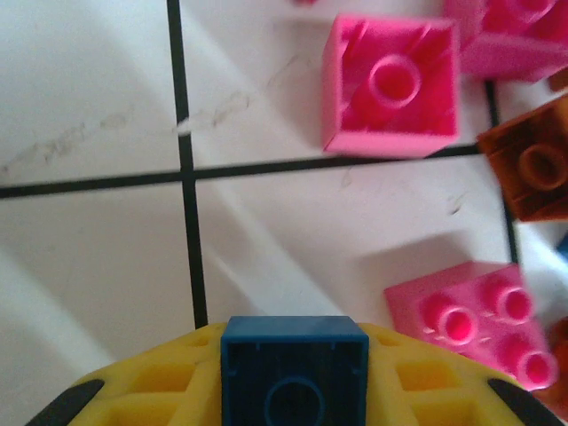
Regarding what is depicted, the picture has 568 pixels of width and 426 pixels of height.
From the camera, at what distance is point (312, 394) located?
3.37 inches

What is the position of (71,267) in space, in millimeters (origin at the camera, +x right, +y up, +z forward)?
(-62, -15, 102)

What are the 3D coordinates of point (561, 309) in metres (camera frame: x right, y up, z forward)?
(0.089, -0.030, 0.111)

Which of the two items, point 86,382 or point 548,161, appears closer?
point 86,382

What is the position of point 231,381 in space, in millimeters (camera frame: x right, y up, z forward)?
(-12, -40, 84)

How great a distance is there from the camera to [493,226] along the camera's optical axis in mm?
112

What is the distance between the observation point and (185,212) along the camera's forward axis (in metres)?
0.105

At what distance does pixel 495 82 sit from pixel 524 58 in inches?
0.70

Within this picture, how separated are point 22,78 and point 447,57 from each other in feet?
0.397

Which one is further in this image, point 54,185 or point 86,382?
point 54,185

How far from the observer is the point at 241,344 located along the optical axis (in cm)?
8.4

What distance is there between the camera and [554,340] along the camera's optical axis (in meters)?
0.108

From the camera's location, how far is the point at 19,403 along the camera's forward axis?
9.8cm

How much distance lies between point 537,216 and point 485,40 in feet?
0.176

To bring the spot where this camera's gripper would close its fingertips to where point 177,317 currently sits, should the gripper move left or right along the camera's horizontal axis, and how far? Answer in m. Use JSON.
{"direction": "left", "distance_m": 0.032}

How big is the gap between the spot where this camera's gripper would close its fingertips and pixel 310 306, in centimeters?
1.5

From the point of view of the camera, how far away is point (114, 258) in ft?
0.337

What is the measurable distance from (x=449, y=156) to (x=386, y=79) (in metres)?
0.037

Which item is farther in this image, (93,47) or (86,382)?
(93,47)

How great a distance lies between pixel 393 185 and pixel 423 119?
0.99 inches

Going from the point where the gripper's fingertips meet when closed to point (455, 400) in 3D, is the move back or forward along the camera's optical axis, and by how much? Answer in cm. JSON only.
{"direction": "back", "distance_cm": 3.5}

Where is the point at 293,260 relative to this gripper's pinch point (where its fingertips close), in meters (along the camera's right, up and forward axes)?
(0.002, 0.020, 0.013)

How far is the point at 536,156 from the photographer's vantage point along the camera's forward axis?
99mm

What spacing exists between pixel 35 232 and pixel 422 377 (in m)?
0.109

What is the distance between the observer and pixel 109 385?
0.064 metres
